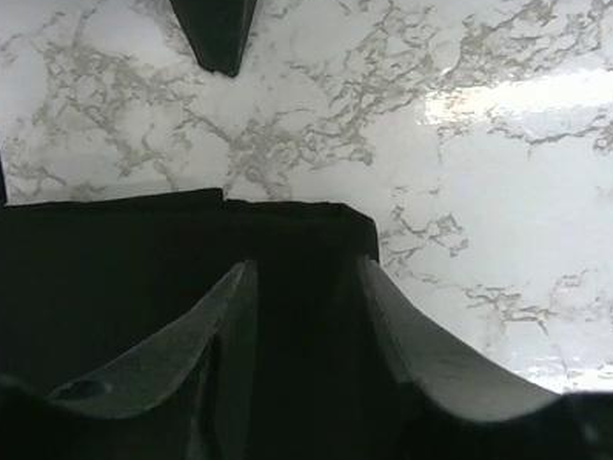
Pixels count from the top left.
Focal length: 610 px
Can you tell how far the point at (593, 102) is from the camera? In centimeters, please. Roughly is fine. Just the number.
17
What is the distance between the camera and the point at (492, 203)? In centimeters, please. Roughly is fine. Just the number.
18
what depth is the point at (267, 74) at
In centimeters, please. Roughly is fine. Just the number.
19
